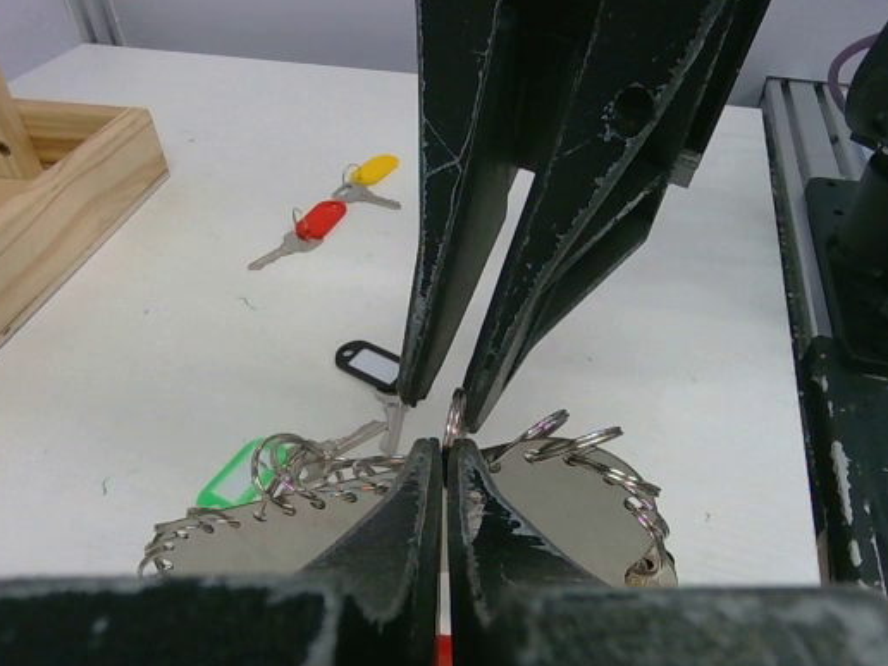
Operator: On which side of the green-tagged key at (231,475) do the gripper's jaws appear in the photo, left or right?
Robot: right
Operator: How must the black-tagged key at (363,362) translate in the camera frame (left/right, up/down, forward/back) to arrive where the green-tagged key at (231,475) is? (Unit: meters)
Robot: left 0.053 m, down 0.051 m, back 0.050 m
